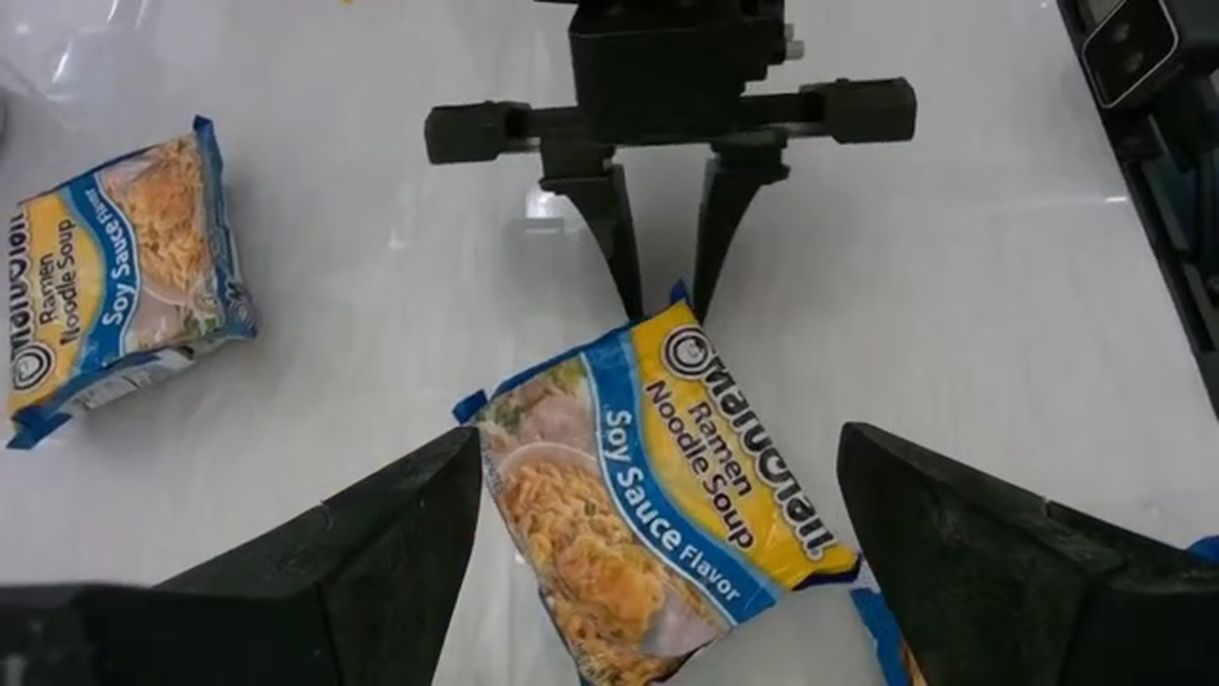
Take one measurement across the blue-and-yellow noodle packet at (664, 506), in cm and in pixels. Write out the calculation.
True size ≈ 11.8 cm
Opposite edges: (586, 345), (725, 631)
Size in the image = √((725 − 586)² + (631 − 345)²) = 318 px
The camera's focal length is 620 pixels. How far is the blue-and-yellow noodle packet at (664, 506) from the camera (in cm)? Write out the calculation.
Depth = focal length × true size / size in the image = 620 × 11.8 / 318 = 23.0 cm
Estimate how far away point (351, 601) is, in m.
0.061
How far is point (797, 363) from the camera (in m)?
0.273
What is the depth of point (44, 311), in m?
0.275
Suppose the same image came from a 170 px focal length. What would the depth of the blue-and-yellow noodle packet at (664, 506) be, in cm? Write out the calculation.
Depth = focal length × true size / size in the image = 170 × 11.8 / 318 = 6.3 cm
